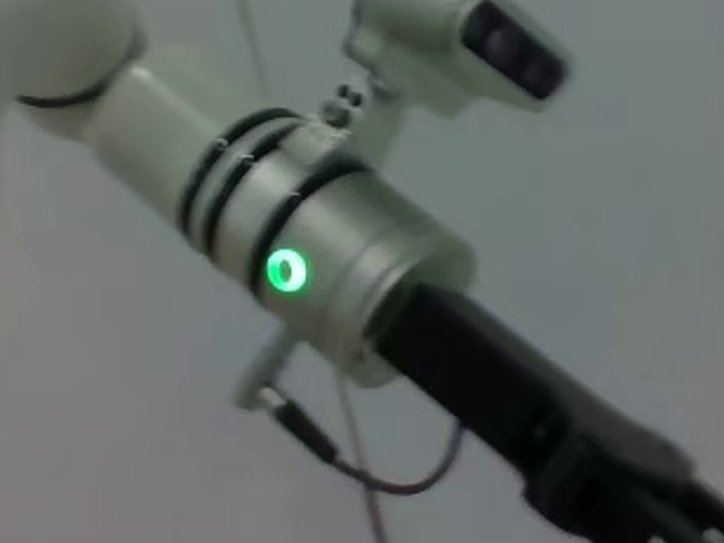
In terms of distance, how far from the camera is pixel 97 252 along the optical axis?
800 millimetres

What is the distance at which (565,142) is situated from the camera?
2.703 feet

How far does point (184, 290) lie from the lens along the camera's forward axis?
80.6 centimetres

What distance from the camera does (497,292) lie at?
0.826m

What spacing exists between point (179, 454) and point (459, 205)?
21.2 cm

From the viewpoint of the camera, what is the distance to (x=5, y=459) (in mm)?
803

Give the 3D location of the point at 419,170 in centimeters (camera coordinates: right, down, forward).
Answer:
(3.3, -5.8, 81.8)

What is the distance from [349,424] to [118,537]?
14.1 cm

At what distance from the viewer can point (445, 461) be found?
823 millimetres

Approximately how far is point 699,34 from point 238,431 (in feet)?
1.159

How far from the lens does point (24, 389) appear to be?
31.53 inches

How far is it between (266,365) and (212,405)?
0.040m

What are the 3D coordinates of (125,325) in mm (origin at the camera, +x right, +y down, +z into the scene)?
(-132, 30, 805)

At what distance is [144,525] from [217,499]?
4.2 centimetres

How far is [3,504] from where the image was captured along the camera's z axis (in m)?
0.805

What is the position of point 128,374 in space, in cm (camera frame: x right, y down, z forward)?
(-13.0, 5.7, 80.8)

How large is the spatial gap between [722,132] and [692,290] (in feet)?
0.311

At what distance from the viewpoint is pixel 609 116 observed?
82.5 centimetres
